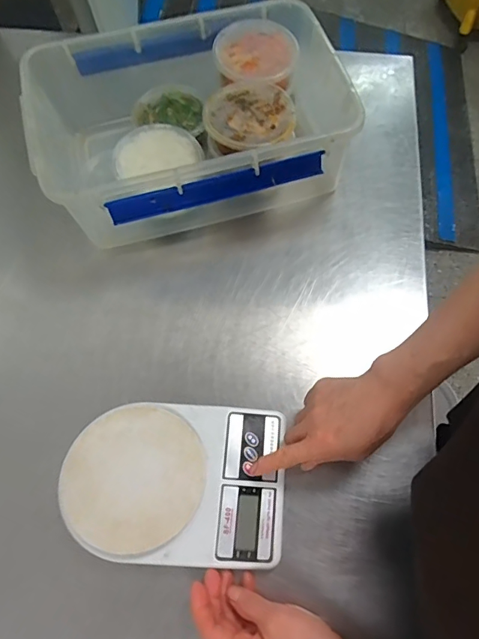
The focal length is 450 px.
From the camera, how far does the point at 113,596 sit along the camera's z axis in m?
0.433

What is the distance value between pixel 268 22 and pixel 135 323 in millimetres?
431

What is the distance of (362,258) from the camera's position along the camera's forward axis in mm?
589

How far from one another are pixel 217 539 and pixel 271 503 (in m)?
0.061

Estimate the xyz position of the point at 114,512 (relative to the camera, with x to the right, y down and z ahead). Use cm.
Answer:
(-11.4, 17.9, 42.2)

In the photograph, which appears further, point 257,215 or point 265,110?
point 257,215

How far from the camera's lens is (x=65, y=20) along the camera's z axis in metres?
1.049

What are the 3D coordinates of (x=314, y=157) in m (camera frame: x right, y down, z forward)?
(0.090, -0.190, 0.539)

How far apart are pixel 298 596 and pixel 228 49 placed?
0.633m

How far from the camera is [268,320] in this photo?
553 mm

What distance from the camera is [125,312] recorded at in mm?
586

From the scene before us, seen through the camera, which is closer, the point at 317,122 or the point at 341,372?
the point at 341,372

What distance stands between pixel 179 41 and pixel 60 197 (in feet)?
0.960

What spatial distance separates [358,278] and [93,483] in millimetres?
382

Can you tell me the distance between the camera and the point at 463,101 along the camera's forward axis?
1671 millimetres

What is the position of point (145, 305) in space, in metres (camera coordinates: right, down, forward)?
(-0.117, -0.016, 0.587)

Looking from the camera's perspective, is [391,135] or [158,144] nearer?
[158,144]

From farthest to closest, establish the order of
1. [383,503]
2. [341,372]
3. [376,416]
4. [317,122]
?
[317,122] → [341,372] → [383,503] → [376,416]

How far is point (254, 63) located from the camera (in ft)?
1.949

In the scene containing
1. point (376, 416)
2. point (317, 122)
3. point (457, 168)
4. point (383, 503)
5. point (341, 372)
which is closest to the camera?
point (376, 416)

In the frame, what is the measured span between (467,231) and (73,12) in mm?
1264

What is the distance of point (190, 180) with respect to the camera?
1.680ft

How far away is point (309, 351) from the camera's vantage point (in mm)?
531
